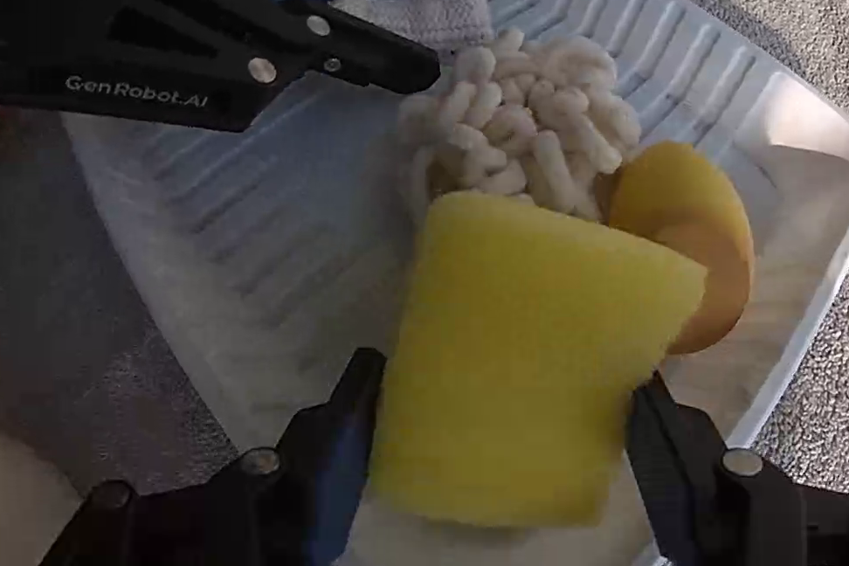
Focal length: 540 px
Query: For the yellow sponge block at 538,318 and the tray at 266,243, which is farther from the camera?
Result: The tray
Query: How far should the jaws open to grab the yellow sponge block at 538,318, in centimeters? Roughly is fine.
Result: 5 cm
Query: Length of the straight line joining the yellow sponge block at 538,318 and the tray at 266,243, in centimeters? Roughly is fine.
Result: 10 cm
